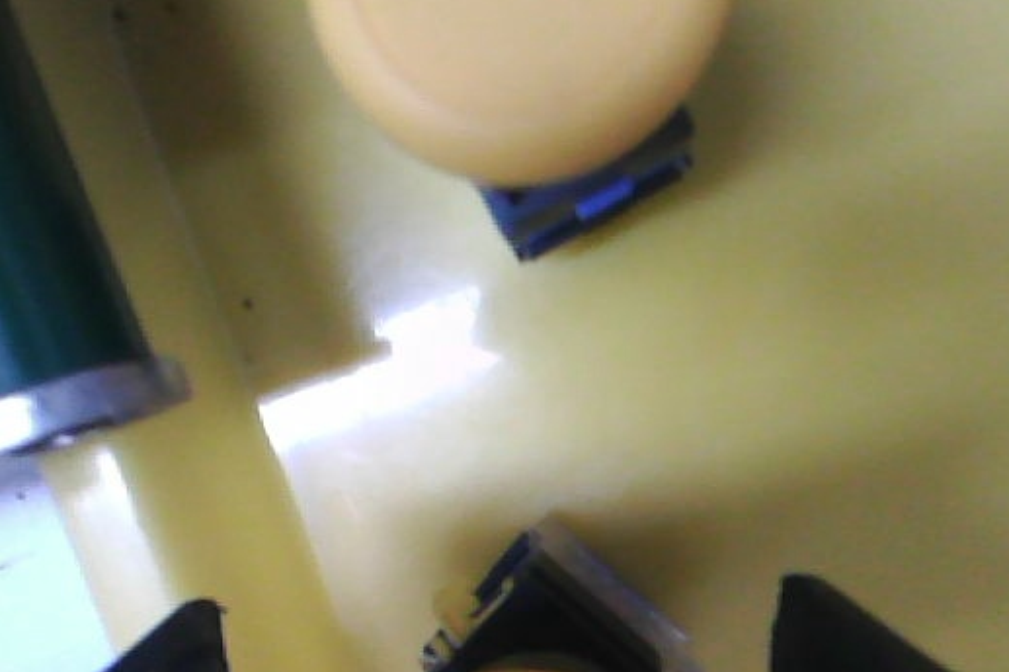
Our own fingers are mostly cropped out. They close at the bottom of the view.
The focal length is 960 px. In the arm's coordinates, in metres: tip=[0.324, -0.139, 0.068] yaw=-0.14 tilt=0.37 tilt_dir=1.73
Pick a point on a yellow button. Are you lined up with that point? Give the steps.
Yellow button: at (518, 71)
Where the gripper would land: (516, 665)
Gap right in the picture ≈ 0.004 m
Gap up in the picture ≈ 0.063 m
Picture right, in the arm's axes = (cos(yaw), sin(yaw)) = (cos(-0.14), sin(-0.14)) = (0.990, -0.140)
Picture up, in the arm's axes = (-sin(yaw), cos(yaw)) = (0.140, 0.990)
Move = gap right × picture right + gap up × picture up = 0.004 × (0.990, -0.140) + 0.063 × (0.140, 0.990) = (0.013, 0.062) m
New position = tip + move = (0.324, -0.139) + (0.013, 0.062) = (0.337, -0.077) m
Distance to move = √(0.013² + 0.062²) = 0.063 m
Lined up (within 0.02 m)? 0.063 ≥ 0.02, so no
